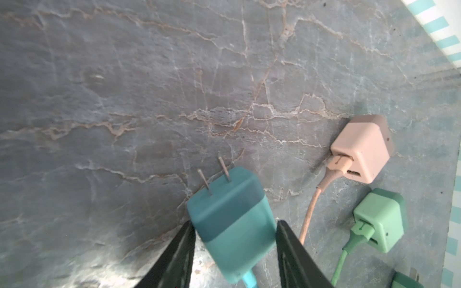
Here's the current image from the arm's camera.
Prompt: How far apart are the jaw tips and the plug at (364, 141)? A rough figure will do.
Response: 0.13 meters

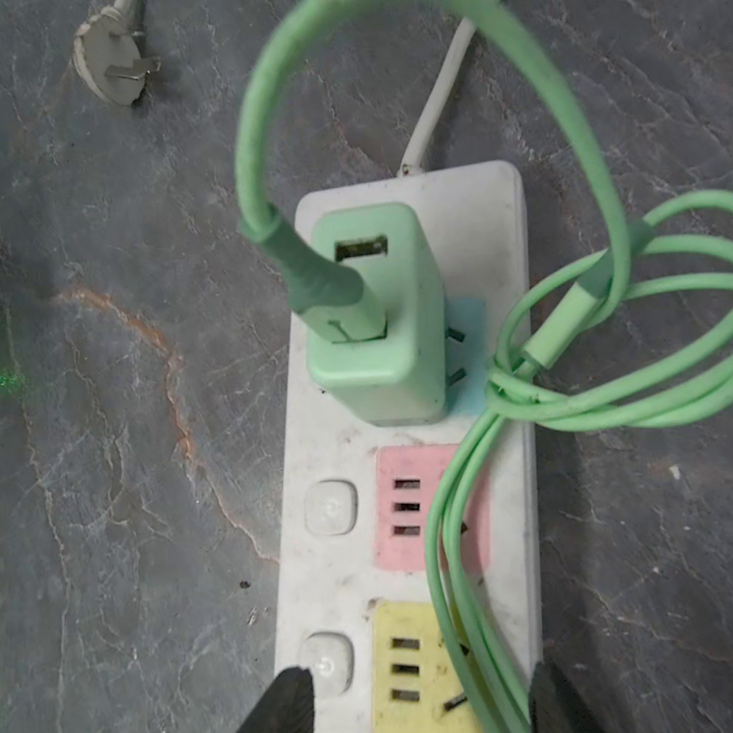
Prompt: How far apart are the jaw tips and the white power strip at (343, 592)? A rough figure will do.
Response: 0.06 meters

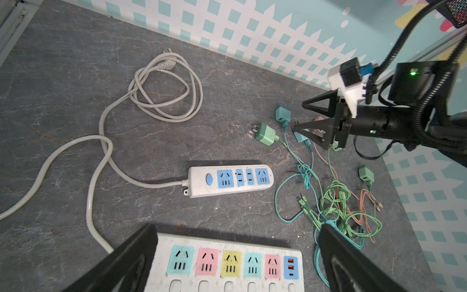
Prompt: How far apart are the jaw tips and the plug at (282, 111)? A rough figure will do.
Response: 0.44 meters

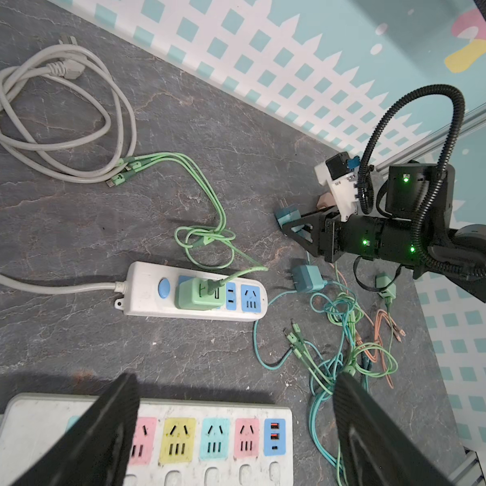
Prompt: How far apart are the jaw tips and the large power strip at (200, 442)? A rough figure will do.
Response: 0.24 meters

